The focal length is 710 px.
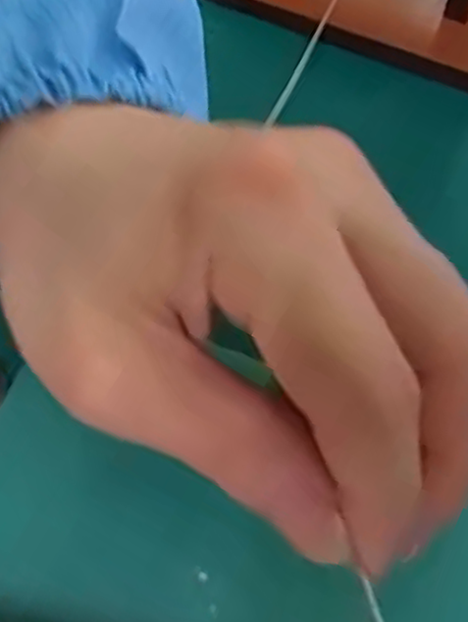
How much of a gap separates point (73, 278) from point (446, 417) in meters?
0.076

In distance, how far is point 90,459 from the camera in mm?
193

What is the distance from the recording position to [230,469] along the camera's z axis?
5.77 inches

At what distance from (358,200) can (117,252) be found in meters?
0.046

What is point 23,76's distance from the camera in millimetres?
163

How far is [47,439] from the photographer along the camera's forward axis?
0.642 feet

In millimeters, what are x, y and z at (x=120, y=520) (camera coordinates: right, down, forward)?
(-30, 53, 190)

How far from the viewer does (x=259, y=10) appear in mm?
292

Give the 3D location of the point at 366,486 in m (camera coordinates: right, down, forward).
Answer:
(0.022, 0.029, 0.130)

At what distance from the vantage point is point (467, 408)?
140 millimetres

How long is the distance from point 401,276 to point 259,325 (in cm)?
2.9

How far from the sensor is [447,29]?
0.277 metres

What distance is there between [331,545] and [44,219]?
0.083 metres

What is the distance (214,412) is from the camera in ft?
0.471

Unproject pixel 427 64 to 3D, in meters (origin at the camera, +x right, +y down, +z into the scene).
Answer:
(0.074, -0.096, 0.266)

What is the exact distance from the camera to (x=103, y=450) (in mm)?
192
